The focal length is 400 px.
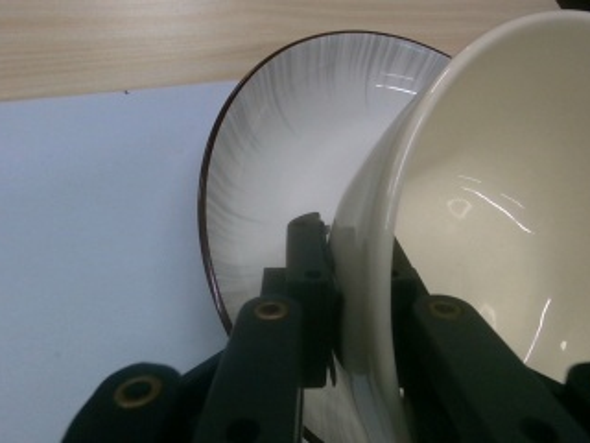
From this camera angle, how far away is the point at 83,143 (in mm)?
145

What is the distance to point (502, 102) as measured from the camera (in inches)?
3.99

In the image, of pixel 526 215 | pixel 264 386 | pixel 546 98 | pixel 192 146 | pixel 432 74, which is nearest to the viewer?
pixel 264 386

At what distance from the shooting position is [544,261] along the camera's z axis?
12.3 centimetres

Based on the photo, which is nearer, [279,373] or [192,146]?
[279,373]

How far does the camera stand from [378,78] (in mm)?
184

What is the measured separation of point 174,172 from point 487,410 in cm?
13.3

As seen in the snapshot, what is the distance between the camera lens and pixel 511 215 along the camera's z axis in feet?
0.419

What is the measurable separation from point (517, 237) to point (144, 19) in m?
0.195

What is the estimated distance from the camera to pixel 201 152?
160 mm

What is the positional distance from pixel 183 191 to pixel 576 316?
13.5cm

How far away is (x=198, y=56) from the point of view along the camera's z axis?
20.4 cm

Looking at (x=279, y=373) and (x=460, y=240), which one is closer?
(x=279, y=373)

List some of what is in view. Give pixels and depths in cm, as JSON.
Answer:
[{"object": "plate", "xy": [294, 155], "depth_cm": 16.5}]

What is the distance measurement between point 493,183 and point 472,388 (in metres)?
0.091

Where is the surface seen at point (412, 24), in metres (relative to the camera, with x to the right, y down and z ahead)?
(0.081, -0.136, 0.275)

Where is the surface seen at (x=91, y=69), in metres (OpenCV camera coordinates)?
(-0.093, -0.069, 0.181)

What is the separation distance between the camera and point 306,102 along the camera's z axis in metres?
0.169
